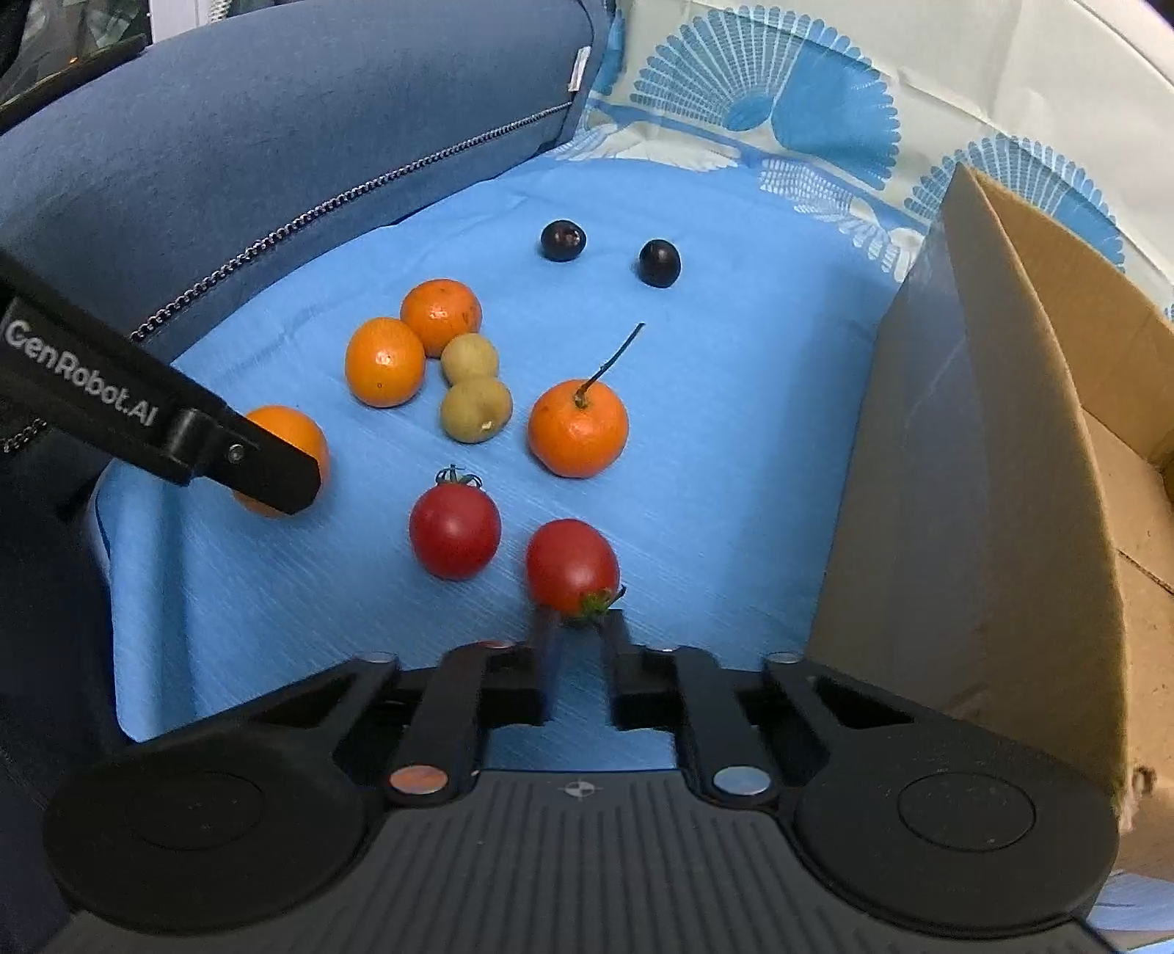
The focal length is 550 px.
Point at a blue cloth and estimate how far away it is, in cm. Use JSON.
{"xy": [739, 385], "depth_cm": 26.7}
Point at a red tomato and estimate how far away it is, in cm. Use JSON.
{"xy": [454, 525], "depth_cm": 17.2}
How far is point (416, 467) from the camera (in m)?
0.212
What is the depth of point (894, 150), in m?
0.385
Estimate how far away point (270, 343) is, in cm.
22.5
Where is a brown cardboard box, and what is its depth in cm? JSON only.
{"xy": [1000, 581], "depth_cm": 8.6}
